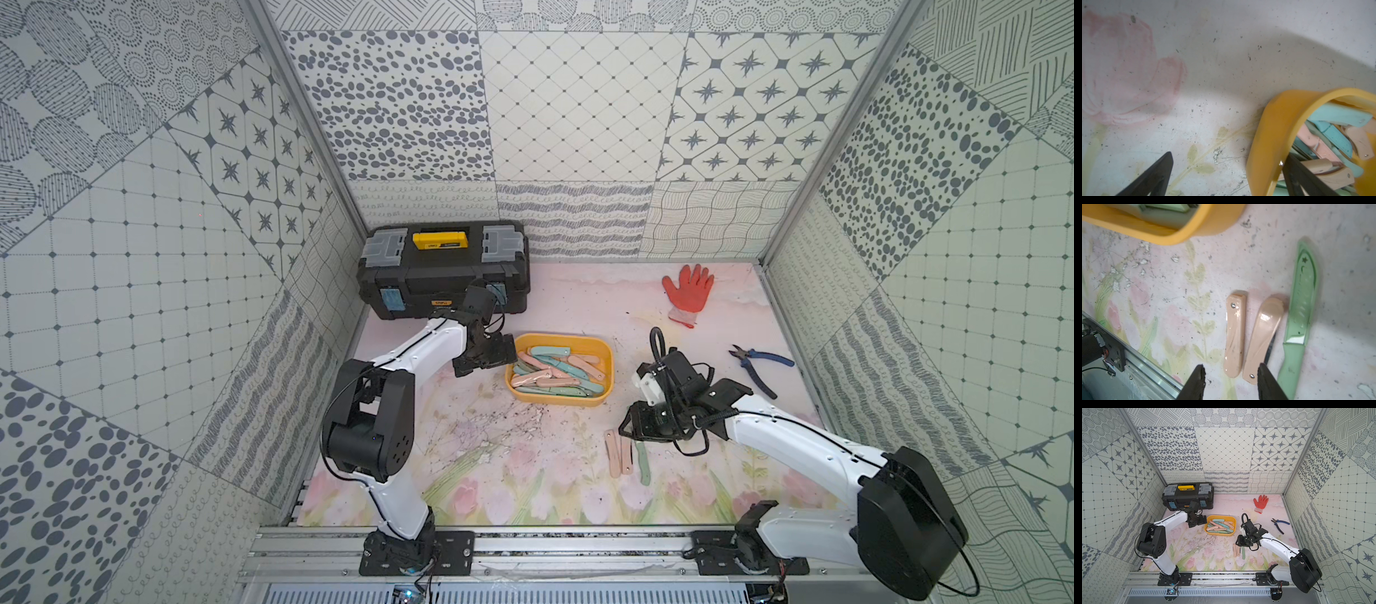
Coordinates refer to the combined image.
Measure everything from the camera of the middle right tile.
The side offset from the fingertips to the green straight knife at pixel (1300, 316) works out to 61 mm to the right.
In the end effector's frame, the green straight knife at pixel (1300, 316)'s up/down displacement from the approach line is 15 mm up.
